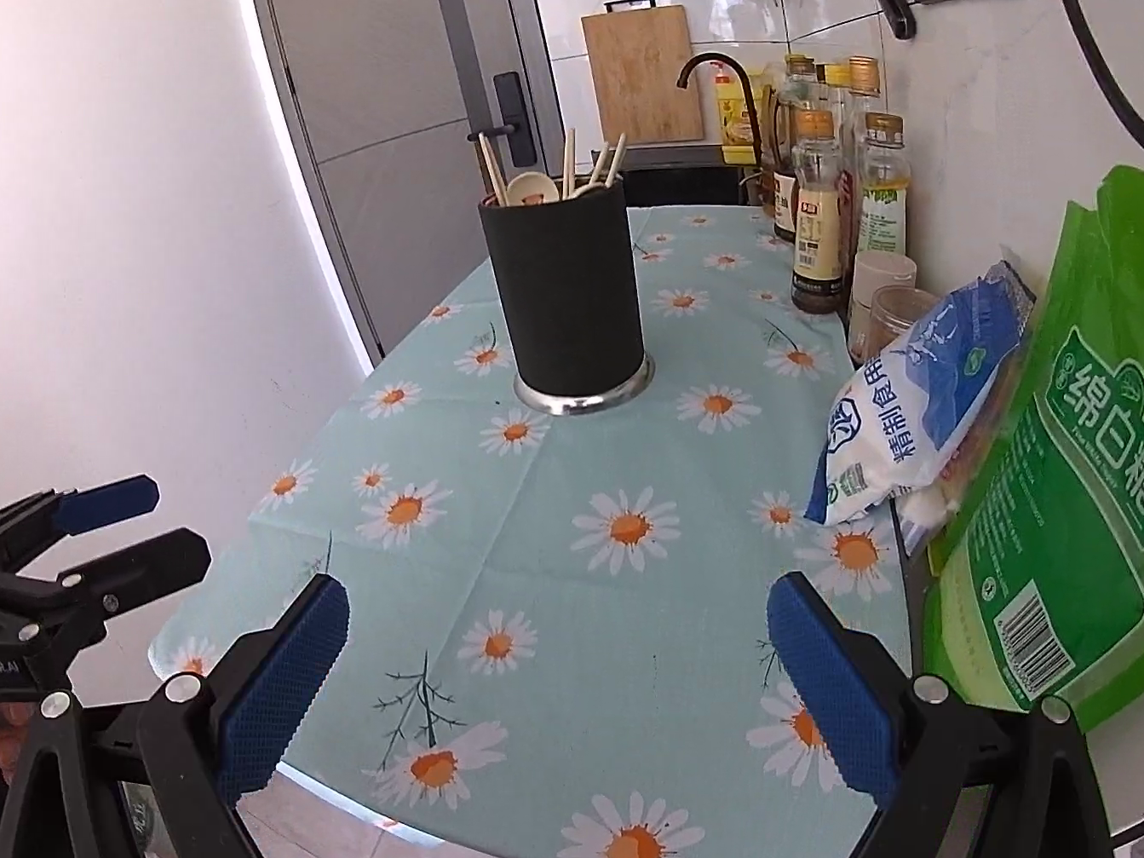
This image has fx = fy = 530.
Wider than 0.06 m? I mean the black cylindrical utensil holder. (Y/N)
Y
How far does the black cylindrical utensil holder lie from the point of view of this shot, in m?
0.338 m
